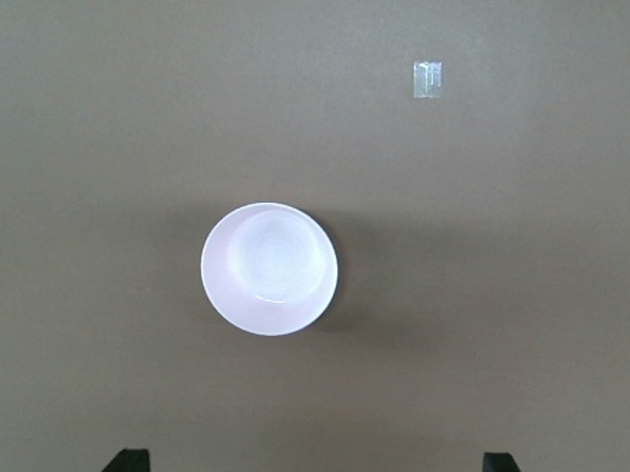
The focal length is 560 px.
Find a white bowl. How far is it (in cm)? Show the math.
Pixel: (268, 256)
Endpoints: (202, 269), (336, 269)
Size in the image = 336 - 202 = 134 px
Physical size: about 12.2 cm
Depth = focal length * physical size / size in the image = 560 * 12.2 / 134 = 51.0 cm
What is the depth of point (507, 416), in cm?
56.8
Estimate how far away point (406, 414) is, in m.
0.571
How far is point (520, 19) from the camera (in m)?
0.478
